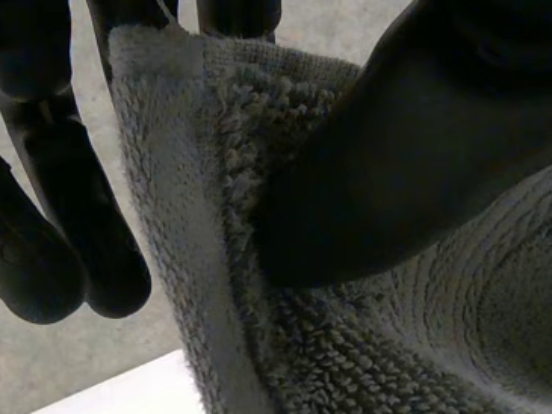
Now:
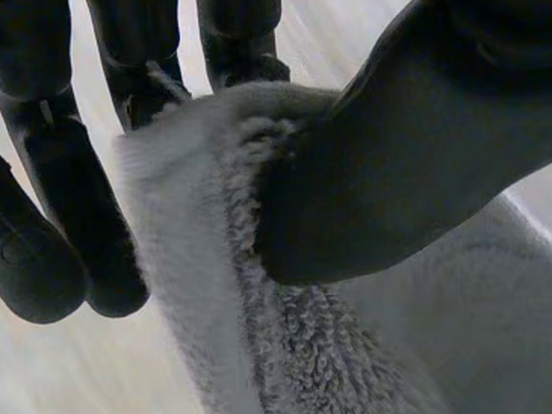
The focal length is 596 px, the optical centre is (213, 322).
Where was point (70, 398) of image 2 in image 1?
out of view
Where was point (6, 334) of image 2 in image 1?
out of view
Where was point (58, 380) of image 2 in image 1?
out of view
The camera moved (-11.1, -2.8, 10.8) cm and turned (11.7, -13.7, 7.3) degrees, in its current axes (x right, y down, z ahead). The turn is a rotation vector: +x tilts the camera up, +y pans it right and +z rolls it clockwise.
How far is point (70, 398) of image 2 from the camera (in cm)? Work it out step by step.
Match in image 1: out of view, so can't triangulate
Estimated depth ≈ 58.9 cm
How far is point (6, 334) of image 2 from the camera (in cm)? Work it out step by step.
Match in image 1: out of view, so can't triangulate
Estimated depth ≈ 59.3 cm
